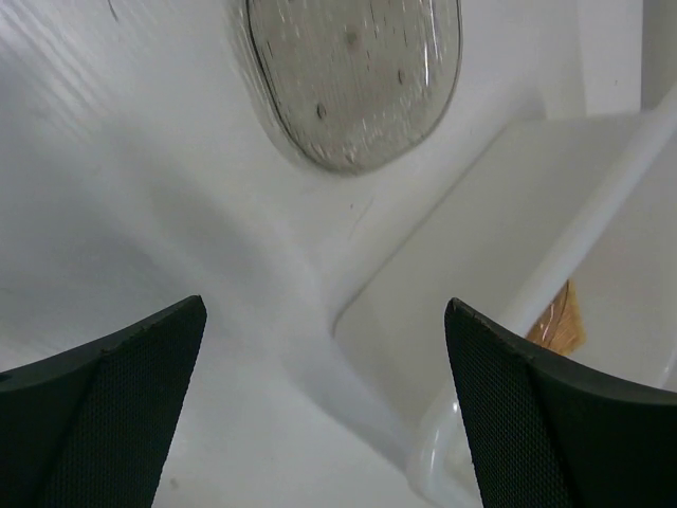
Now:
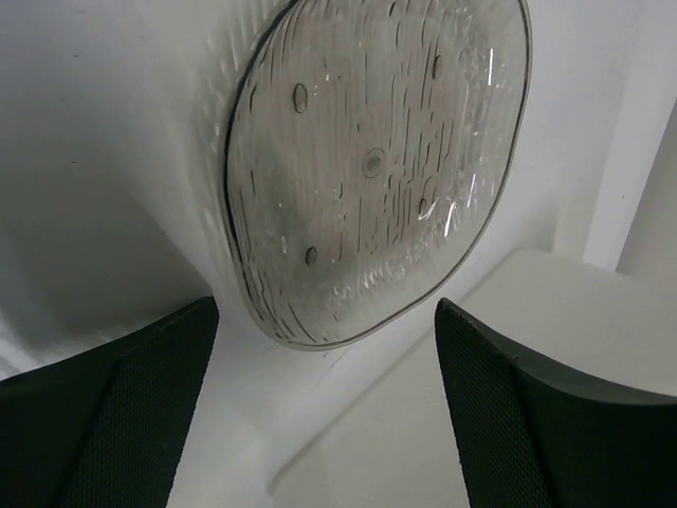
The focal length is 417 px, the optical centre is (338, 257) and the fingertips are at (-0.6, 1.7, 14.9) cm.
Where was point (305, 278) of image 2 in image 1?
[320, 127]
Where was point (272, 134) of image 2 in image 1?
[276, 17]
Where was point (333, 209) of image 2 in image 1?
[330, 73]
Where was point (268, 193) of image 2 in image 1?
[281, 57]
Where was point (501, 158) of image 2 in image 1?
[454, 34]
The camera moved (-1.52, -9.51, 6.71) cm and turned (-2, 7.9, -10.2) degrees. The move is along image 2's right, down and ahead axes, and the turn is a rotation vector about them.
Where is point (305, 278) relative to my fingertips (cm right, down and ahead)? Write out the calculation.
Match in image 1: (320, 127)
Lens distortion: small
With the camera's turn undone = (320, 127) rotated by (2, -7.9, 10.2) degrees = (287, 103)
Disparity in y = 103 - 278 = -175 px
Pixels from centre = 103 - 257 = -154 px
Depth = (focal length * move down - pixels from centre * move ahead) / disparity = (417 * (-9.51) - (-154) * 6.71) / (-175) = (-3965.67 - (-1033.34)) / (-175) = -2932.33 / (-175) = 16.8 cm
Right of the camera = (x - centre x) * depth / focal length = (305 - 338) * 16.8 / 417 = -1.3 cm
Down from the camera = (y - centre y) * depth / focal length = (278 - 257) * 16.8 / 417 = 0.8 cm
From the fingertips = (right, down, depth) - fingertips = (-1.3, 0.8, 16.8) - (-0.6, 1.7, 14.9) = (-0.7, -0.9, 1.9) cm
Between the fingers? no
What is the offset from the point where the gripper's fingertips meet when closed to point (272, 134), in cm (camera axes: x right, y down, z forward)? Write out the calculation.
Match in image 1: (276, 17)
Lens distortion: small
With the camera's turn undone = (276, 17) rotated by (2, -7.9, 10.2) degrees = (261, -22)
Disparity in y = -22 - 134 = -156 px
Pixels from centre = -22 - 257 = -279 px
Depth = (focal length * move down - pixels from centre * move ahead) / disparity = (417 * (-9.51) - (-279) * 6.71) / (-156) = (-3965.67 - (-1872.09)) / (-156) = -2093.58 / (-156) = 13.4 cm
Right of the camera = (x - centre x) * depth / focal length = (272 - 338) * 13.4 / 417 = -2.1 cm
Down from the camera = (y - centre y) * depth / focal length = (134 - 257) * 13.4 / 417 = -4.0 cm
From the fingertips = (right, down, depth) - fingertips = (-2.1, -4.0, 13.4) - (-0.6, 1.7, 14.9) = (-1.5, -5.7, -1.5) cm
Between the fingers? no
